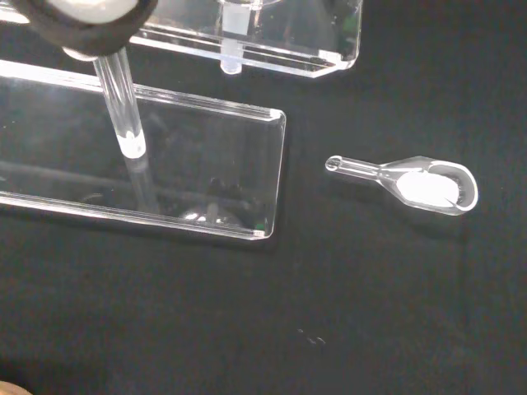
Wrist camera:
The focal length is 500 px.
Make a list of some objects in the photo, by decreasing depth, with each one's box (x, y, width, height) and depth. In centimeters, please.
- clear glass weighing funnel: [325, 156, 153, 60], 35.2 cm
- white powder: [396, 172, 63, 35], 35.0 cm
- clear glass weighing funnel: [0, 61, 286, 179], 34.3 cm
- white powder: [117, 130, 30, 29], 31.7 cm
- clear glass tube: [93, 48, 53, 111], 24.1 cm
- clear glass weighing funnel: [0, 0, 362, 77], 16.5 cm
- clear glass tube: [221, 2, 30, 73], 16.4 cm

